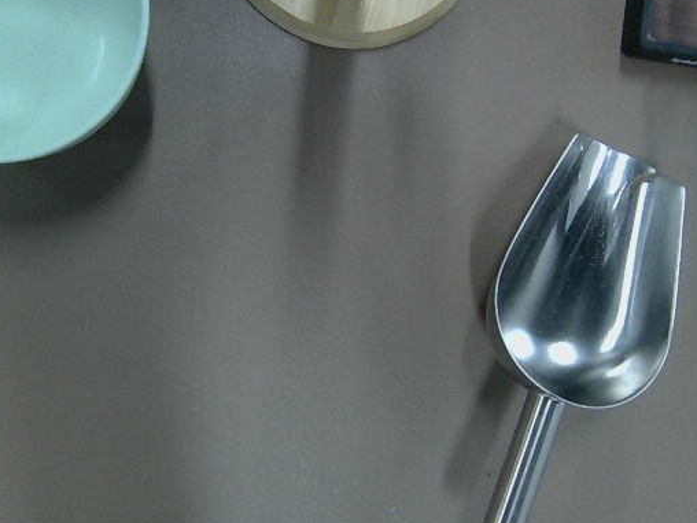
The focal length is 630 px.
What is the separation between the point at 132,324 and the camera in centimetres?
32.8

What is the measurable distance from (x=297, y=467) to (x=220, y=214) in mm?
142

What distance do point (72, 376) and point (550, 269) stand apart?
10.12 inches

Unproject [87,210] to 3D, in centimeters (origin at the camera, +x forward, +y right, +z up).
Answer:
(32.5, -13.6, 2.6)

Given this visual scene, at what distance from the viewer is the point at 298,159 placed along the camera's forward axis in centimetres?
34.2

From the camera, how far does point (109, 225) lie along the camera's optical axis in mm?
326

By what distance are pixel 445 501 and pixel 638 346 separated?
0.435ft

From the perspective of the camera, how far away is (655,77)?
373 mm

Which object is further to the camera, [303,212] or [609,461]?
[609,461]

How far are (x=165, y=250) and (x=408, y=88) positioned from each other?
0.158 meters

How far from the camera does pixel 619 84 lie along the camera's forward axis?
0.369 m

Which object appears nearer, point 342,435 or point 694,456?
point 342,435

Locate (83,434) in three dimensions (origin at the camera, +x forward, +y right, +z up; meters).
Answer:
(0.324, -0.139, -0.090)

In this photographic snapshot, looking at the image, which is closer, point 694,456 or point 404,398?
point 404,398

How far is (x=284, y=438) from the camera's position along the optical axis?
1.115 feet

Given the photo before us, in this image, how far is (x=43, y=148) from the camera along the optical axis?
269 mm

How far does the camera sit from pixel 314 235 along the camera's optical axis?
13.49 inches
